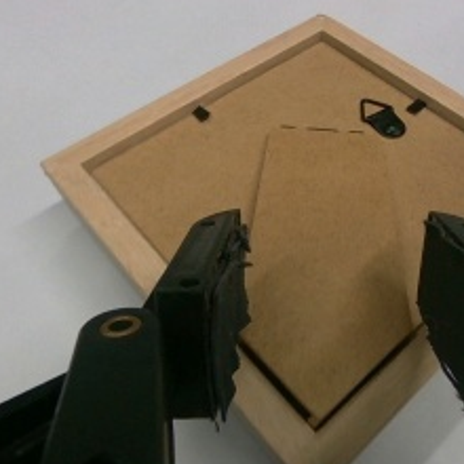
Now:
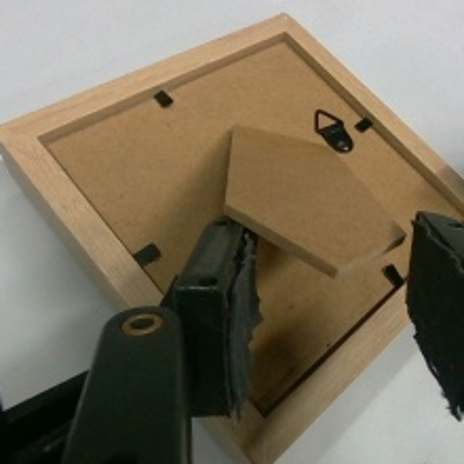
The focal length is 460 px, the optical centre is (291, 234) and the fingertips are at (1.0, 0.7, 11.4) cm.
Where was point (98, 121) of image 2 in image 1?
[139, 142]
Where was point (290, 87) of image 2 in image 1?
[330, 82]
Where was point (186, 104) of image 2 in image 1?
[224, 115]
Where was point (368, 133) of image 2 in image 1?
[422, 114]
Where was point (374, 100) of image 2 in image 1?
[425, 78]
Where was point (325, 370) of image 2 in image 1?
[381, 380]
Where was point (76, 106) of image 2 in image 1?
[117, 131]
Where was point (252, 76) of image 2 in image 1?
[290, 79]
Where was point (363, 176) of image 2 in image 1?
[419, 159]
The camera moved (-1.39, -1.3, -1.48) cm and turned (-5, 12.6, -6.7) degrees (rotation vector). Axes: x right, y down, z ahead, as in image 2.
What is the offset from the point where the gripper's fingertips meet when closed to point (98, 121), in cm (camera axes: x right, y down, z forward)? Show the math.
In image 1: (139, 142)
Lens distortion: small
Without the rotation = (139, 142) rotated by (5, -12.6, 6.7) degrees = (27, 61)
Parallax in x = 27 - 98 = -71 px
Pixels from centre = 27 - 291 = -264 px
Depth = (focal length * move right - pixels from centre * move ahead) / parallax = (460 * (-1.39) - (-264) * (-1.48)) / (-71) = (-639.4 - 390.72) / (-71) = -1030.12 / (-71) = 14.5 cm
Right of the camera = (x - centre x) * depth / focal length = (98 - 291) * 14.5 / 460 = -6.1 cm
Down from the camera = (y - centre y) * depth / focal length = (121 - 234) * 14.5 / 460 = -3.6 cm
Offset = (right, down, depth) - fingertips = (-6.1, -3.6, 14.5) - (1.0, 0.7, 11.4) = (-7.1, -4.3, 3.1) cm
Between the fingers? no
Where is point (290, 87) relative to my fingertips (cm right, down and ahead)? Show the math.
In image 1: (330, 82)
Lens distortion: small
Without the rotation = (330, 82) rotated by (5, -12.6, 6.7) degrees = (249, 36)
Parallax in y = 36 - 87 = -51 px
Pixels from centre = 36 - 234 = -198 px
Depth = (focal length * move down - pixels from centre * move ahead) / parallax = (460 * (-1.3) - (-198) * (-1.48)) / (-51) = (-598 - 293.04) / (-51) = -891.04 / (-51) = 17.5 cm
Right of the camera = (x - centre x) * depth / focal length = (290 - 291) * 17.5 / 460 = 0.0 cm
Down from the camera = (y - centre y) * depth / focal length = (87 - 234) * 17.5 / 460 = -5.6 cm
Offset = (right, down, depth) - fingertips = (0.0, -5.6, 17.5) - (1.0, 0.7, 11.4) = (-1.0, -6.3, 6.1) cm
Between the fingers? no
